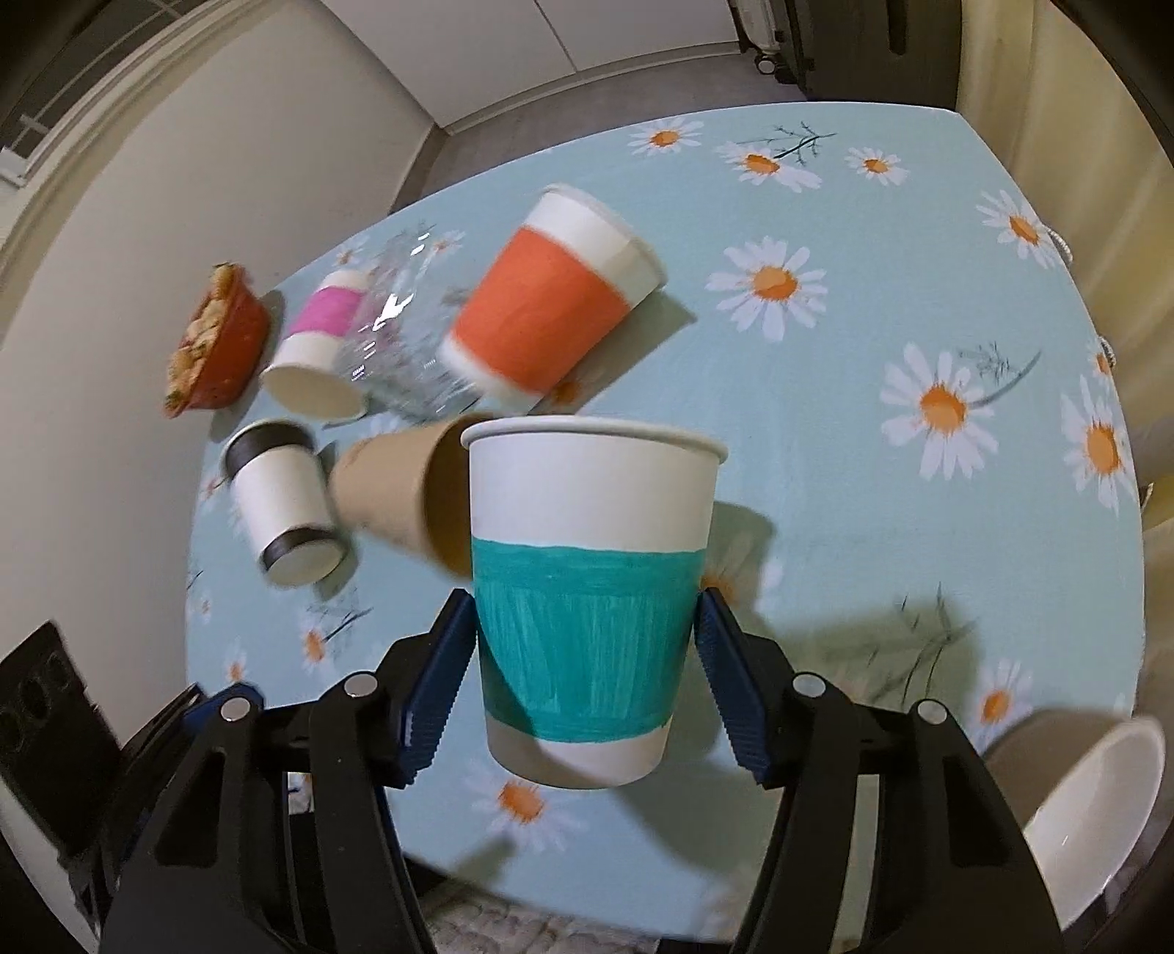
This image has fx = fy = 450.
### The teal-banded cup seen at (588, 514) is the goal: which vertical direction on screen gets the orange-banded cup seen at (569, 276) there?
down

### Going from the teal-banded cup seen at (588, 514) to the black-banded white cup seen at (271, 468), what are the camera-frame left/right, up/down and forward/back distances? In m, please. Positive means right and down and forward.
(-0.190, -0.017, +0.134)

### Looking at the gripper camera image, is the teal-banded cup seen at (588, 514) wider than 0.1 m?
no

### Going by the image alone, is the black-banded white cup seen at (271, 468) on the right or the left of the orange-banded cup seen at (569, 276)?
left

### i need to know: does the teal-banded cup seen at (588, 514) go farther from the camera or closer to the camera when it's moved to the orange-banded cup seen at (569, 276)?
farther

